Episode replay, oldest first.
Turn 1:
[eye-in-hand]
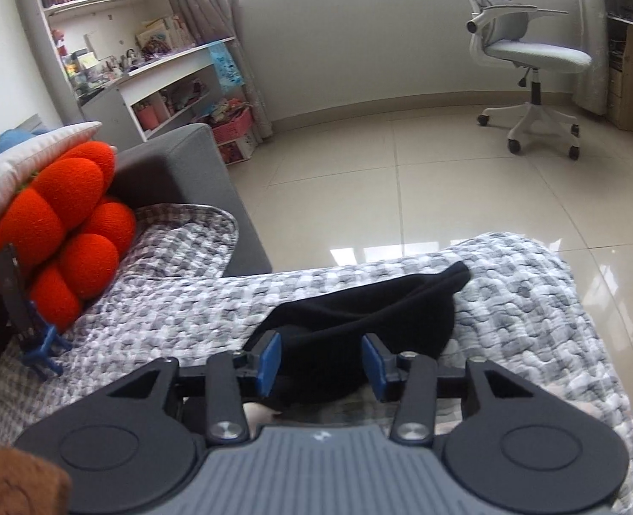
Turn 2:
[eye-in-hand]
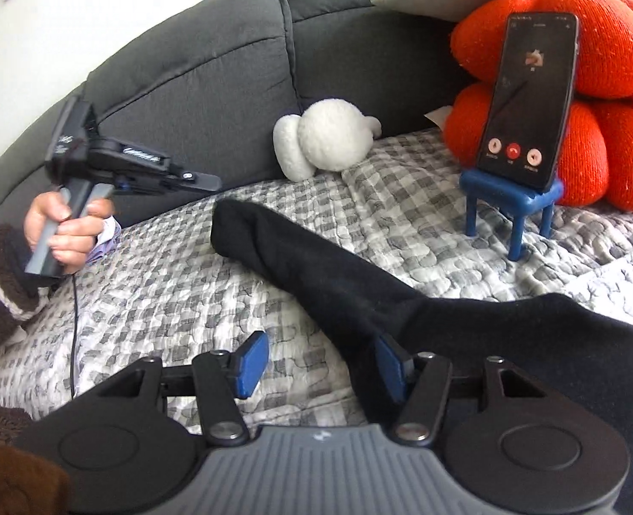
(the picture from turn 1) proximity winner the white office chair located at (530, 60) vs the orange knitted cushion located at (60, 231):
the orange knitted cushion
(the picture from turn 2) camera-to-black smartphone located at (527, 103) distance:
0.19 metres
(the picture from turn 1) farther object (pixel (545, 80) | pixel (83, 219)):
pixel (545, 80)
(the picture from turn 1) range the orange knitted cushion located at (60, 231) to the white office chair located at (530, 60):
1.54 metres
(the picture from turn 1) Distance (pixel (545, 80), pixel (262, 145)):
1.88 metres
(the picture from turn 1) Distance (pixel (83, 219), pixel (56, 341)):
0.22 metres
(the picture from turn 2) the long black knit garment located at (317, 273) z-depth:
0.24 metres
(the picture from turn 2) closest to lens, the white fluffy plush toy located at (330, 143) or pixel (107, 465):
pixel (107, 465)
